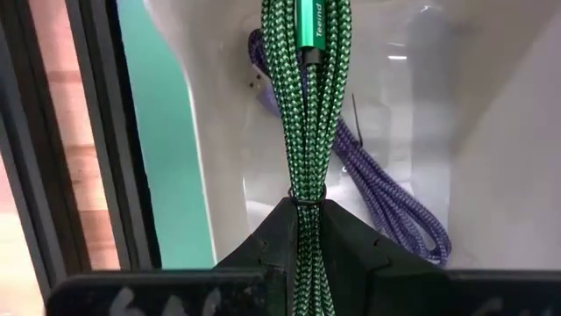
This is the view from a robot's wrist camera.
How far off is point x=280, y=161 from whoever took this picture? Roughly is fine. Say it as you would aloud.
seven inches
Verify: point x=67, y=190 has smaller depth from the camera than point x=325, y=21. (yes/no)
no
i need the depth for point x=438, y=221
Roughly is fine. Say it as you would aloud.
seven inches
